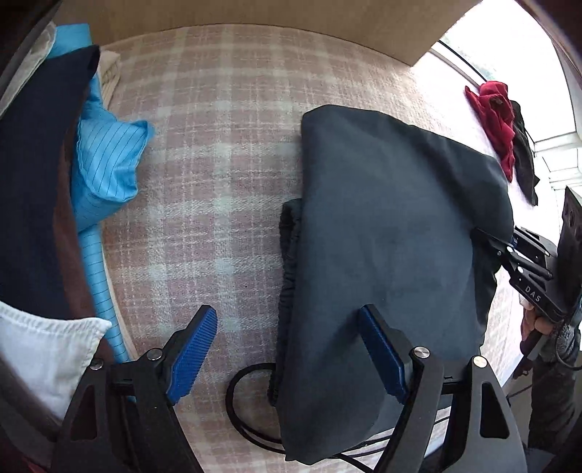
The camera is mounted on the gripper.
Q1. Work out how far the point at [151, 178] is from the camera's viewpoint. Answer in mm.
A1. approx. 136 millimetres

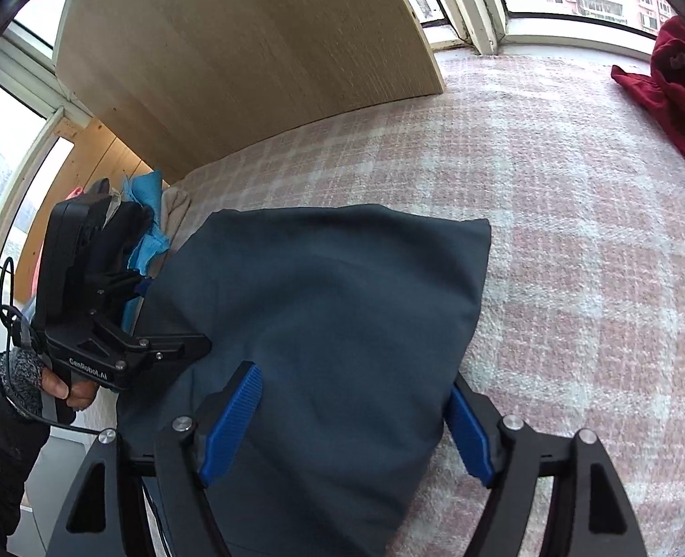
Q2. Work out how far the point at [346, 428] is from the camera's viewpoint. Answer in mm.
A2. approx. 101 millimetres

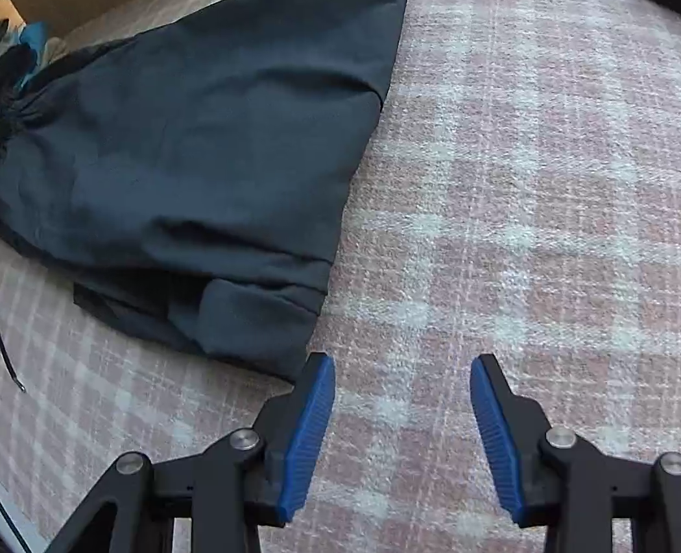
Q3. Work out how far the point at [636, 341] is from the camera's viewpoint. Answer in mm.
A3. approx. 127 millimetres

